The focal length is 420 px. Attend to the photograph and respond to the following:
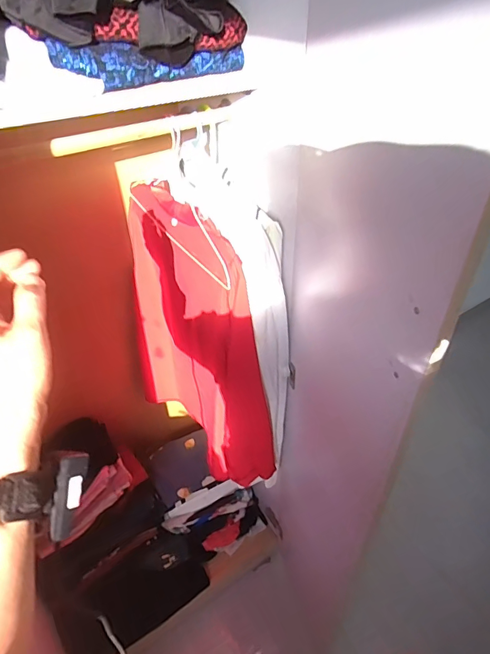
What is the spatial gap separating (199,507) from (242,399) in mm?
658

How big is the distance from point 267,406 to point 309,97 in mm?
584

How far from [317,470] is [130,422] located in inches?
22.81

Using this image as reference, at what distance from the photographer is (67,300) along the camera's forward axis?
42.60 inches

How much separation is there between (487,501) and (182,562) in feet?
3.572

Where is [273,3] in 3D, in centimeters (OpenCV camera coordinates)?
(4.3, -48.6, 63.2)

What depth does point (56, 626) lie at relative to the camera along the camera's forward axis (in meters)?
1.107

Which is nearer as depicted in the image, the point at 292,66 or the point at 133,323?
the point at 292,66

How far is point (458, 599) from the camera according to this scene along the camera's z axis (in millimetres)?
1502

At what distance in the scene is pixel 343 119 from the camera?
0.548m

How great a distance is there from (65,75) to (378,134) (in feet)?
1.311

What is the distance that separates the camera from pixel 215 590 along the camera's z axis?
53.72 inches

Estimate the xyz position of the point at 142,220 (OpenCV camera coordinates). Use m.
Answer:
(-0.229, -0.239, 0.939)

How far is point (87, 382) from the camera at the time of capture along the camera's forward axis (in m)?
1.185

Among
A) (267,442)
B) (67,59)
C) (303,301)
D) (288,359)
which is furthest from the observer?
(267,442)

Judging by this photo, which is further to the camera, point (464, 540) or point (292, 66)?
point (464, 540)

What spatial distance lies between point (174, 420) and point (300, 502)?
48.6 cm

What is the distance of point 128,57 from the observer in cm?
55.6

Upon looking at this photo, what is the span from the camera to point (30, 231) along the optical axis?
3.199 ft

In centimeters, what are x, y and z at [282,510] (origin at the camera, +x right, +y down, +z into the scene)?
(11.4, 56.2, 128.4)

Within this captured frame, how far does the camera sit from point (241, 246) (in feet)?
2.350

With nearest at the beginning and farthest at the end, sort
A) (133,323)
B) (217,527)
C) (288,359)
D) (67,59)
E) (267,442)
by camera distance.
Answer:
(67,59)
(288,359)
(267,442)
(133,323)
(217,527)
